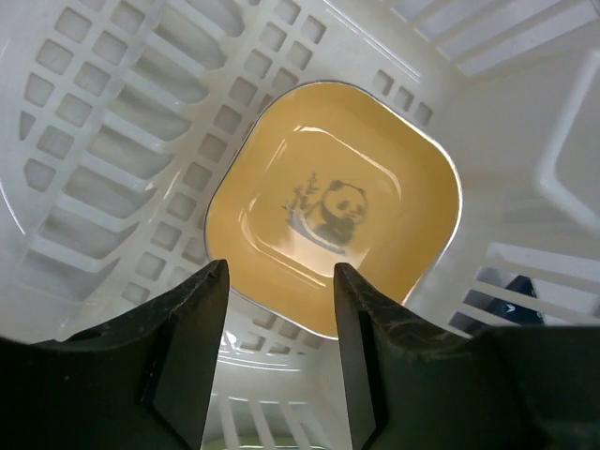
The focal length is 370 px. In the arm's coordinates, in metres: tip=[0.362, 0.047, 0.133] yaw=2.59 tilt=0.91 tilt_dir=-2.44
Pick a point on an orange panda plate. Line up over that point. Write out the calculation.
Orange panda plate: at (294, 220)
Spot straight below the gripper: (230, 249)
Gap right in the picture ≈ 0.049 m
Gap up in the picture ≈ 0.018 m
Picture right, in the arm's axes = (cos(yaw), sin(yaw)) = (cos(2.59), sin(2.59)) = (-0.852, 0.524)
Picture up, in the arm's axes = (-sin(yaw), cos(yaw)) = (-0.524, -0.852)
Move = gap right * picture right + gap up * picture up = 0.049 * (-0.852, 0.524) + 0.018 * (-0.524, -0.852) = (-0.051, 0.010) m
Goal = tip + move = (0.362, 0.047) + (-0.051, 0.010) = (0.311, 0.057) m
Distance to move = sqrt((-0.051)^2 + 0.010^2) = 0.052 m
Already lined up (within 0.02 m)? 0.052 >= 0.02, so no
